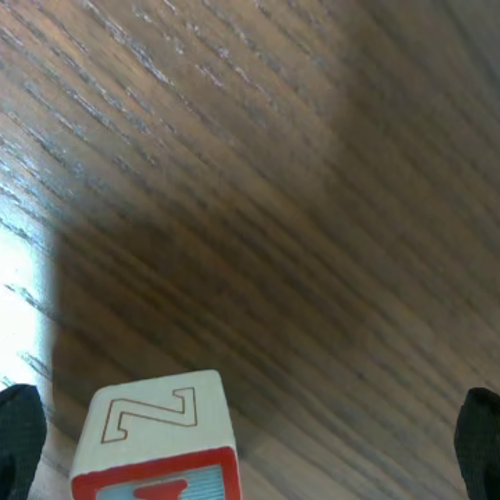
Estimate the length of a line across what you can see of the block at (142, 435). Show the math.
Physical size ≈ 3.0 cm
Edges: (82, 435), (232, 435)
Size in the image = 232 - 82 = 150 px
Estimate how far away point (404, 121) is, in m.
0.11
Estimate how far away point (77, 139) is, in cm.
9.5
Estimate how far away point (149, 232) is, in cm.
10.1
